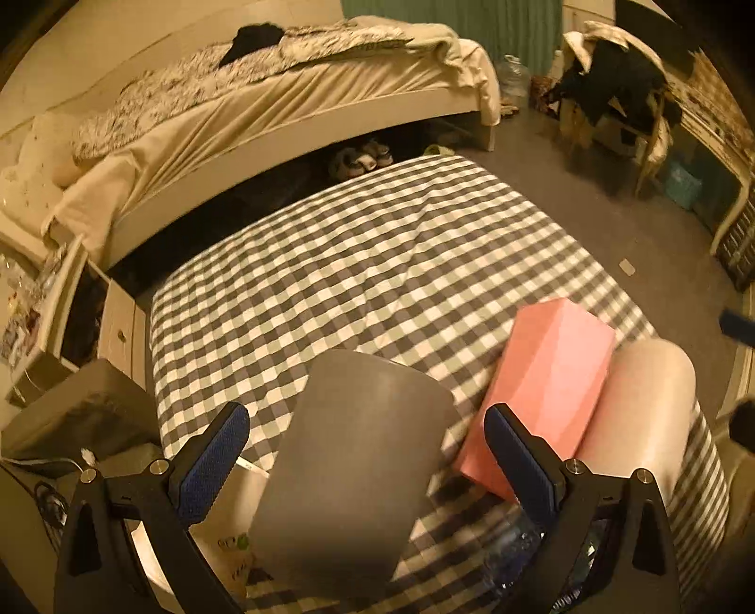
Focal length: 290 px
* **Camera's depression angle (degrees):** 56
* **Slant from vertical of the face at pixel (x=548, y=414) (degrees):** 79
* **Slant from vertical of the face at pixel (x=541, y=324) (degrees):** 42
